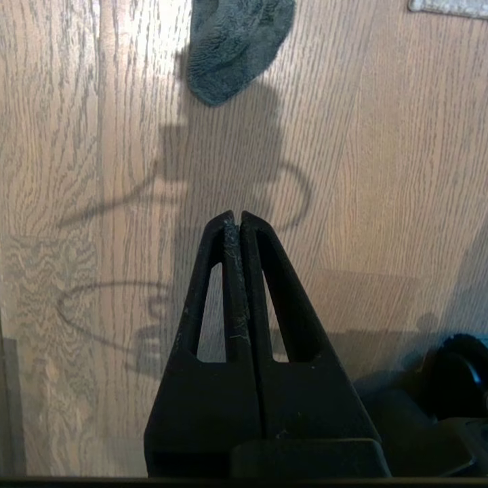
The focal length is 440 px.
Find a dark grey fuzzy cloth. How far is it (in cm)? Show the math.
Pixel: (240, 28)
Edge pixels: (189, 53), (276, 53)
Apparent size = 276 - 189 = 87 px
True size ~ 8.3 cm
Depth = focal length * true size / apparent size = 440 * 8.3 / 87 = 42.0 cm
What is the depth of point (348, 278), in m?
0.523
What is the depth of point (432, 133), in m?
0.454
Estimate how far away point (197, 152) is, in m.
0.463
